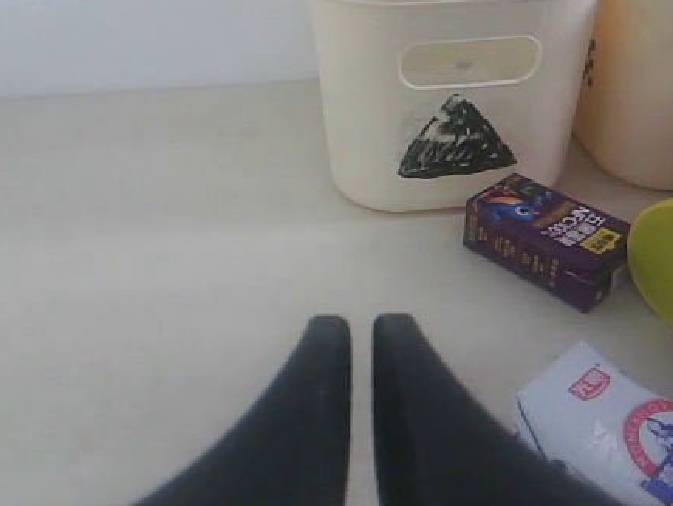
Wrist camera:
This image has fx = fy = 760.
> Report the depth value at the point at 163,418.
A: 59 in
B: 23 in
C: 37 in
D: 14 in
D
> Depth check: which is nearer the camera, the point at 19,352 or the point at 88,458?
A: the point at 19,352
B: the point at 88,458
B
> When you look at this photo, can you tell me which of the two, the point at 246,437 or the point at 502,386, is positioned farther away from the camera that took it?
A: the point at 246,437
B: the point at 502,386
B
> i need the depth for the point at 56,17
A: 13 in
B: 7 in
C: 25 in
C
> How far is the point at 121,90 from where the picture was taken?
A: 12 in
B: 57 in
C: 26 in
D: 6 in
C
